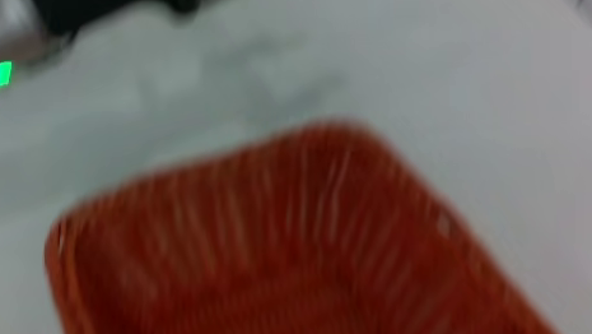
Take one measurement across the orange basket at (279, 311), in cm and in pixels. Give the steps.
True span ≈ 22.6 cm
Edge pixels: (56, 302), (523, 302)
Span in pixels = 523 - 56 = 467 px
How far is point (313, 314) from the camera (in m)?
0.456
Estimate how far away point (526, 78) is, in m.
0.586
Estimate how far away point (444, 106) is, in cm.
57.0
